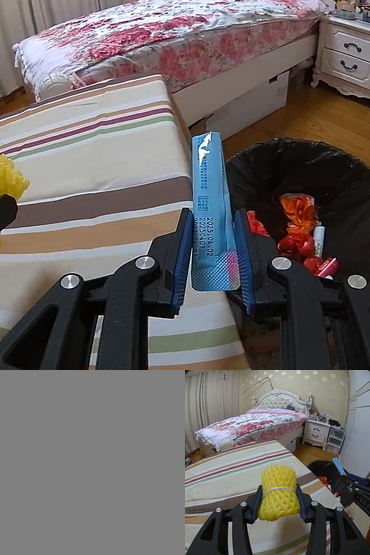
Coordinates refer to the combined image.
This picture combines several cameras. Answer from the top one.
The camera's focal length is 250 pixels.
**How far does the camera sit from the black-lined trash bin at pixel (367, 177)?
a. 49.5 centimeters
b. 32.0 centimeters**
b. 32.0 centimeters

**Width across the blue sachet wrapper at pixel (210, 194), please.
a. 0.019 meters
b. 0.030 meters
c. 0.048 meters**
a. 0.019 meters

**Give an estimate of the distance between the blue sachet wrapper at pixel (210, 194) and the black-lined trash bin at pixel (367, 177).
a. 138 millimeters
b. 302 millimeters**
b. 302 millimeters

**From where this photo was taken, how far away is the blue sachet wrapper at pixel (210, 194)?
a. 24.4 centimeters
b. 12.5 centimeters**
b. 12.5 centimeters

